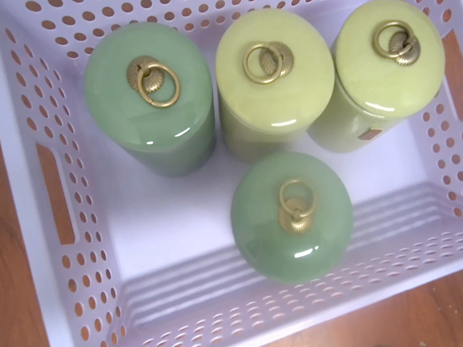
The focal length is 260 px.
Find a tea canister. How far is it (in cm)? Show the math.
Position in the image: (149, 84)
Endpoints: (87, 104), (212, 95)
Apparent size = sqrt((212 - 87)**2 + (104 - 95)**2) = 125 px
Physical size ~ 7.7 cm
Distance = focal length * physical size / apparent size = 260 * 7.7 / 125 = 16.0 cm
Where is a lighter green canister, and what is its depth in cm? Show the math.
Position in the image: (274, 60)
Endpoints: (218, 89), (332, 77)
Apparent size = sqrt((332 - 218)**2 + (89 - 77)**2) = 115 px
Physical size ~ 7.7 cm
Distance = focal length * physical size / apparent size = 260 * 7.7 / 115 = 17.4 cm
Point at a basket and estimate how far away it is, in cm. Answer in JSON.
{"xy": [146, 284], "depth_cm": 23.8}
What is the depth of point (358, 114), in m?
0.187
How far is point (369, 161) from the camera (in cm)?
26.4
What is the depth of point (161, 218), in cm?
24.4
